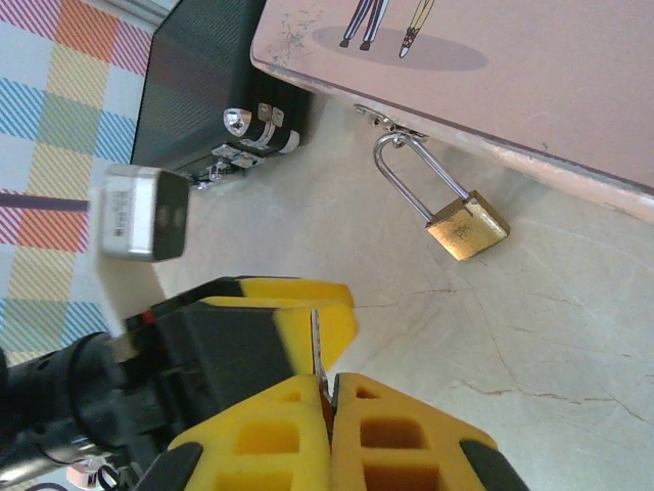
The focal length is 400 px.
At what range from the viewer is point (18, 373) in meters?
0.185

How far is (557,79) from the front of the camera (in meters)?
0.101

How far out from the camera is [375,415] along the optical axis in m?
0.071

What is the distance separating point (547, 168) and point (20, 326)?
80.6 cm

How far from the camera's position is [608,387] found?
153 millimetres

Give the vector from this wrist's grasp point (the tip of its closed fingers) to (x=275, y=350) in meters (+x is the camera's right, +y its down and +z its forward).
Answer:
(-0.019, 0.004, 0.057)

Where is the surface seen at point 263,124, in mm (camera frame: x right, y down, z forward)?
(-43, -90, 295)

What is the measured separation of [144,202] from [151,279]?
4.1 cm

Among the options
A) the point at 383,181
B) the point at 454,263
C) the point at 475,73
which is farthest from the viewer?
the point at 383,181

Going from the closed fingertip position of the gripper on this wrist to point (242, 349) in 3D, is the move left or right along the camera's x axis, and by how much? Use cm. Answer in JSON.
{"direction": "left", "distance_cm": 3.1}

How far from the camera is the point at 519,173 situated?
19.2 cm

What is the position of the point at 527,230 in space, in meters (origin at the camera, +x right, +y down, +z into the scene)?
(0.095, -0.007, 0.185)

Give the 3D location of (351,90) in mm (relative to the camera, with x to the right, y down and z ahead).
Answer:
(12, -65, 166)

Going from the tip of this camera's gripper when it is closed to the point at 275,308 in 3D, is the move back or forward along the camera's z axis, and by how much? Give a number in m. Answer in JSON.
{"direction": "forward", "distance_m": 0.060}

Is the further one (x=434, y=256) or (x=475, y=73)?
(x=434, y=256)

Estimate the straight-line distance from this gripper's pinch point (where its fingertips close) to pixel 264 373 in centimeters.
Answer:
6.3

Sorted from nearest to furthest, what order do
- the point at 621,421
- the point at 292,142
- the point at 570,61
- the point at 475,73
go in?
the point at 570,61 < the point at 475,73 < the point at 621,421 < the point at 292,142

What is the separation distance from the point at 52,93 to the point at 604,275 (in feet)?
2.680

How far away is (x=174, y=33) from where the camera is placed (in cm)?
43.8

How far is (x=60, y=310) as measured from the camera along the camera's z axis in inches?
27.41

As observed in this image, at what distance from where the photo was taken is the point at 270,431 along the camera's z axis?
0.236ft

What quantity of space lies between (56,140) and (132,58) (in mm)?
210

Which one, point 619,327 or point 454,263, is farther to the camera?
point 454,263

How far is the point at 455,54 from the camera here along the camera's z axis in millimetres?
127

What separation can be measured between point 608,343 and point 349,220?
0.165 m

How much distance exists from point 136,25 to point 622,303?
2.883ft

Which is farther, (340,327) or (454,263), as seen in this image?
(454,263)
